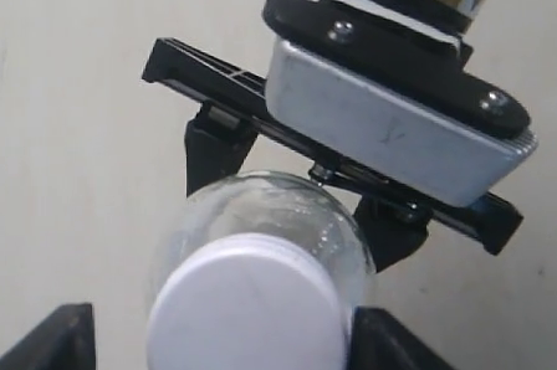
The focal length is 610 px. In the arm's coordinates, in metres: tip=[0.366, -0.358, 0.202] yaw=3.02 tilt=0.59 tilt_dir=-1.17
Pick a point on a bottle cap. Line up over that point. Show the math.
Bottle cap: at (246, 353)
Spot straight below the gripper: (229, 351)
Offset right in the picture ~ 0.004 m
Offset up in the picture ~ 0.000 m
Picture right, in the arm's axes = (cos(yaw), sin(yaw)) = (cos(3.02), sin(3.02)) = (-0.993, 0.121)
Picture up, in the arm's axes = (-sin(yaw), cos(yaw)) = (-0.121, -0.993)
Move = offset right * picture right + offset up * picture up = 0.004 * (-0.993, 0.121) + 0.000 * (-0.121, -0.993) = (-0.004, 0.000) m
Target = tip + move = (0.366, -0.358) + (-0.004, 0.000) = (0.362, -0.358) m
Distance to move = sqrt((-0.004)**2 + 0.000**2) = 0.004 m
Lined up before the move (within 0.02 m)? 0.004 < 0.02, so yes
